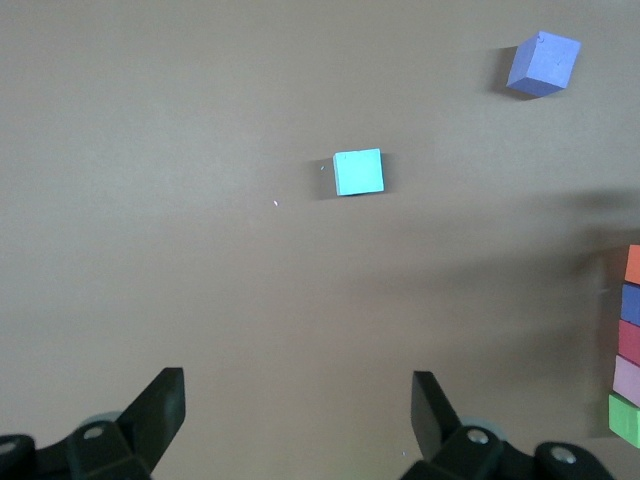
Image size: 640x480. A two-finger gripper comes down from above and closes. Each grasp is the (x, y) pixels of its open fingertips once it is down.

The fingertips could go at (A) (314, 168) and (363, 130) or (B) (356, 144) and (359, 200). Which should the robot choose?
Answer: B

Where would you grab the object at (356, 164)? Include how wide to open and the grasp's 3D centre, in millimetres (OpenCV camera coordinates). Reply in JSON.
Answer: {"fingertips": [[328, 175], [384, 170]], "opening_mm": 82, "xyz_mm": [49, -104, 568]}

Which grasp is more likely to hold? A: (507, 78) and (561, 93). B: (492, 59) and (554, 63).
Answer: A

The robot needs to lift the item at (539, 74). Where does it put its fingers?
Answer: [[527, 36], [554, 95]]

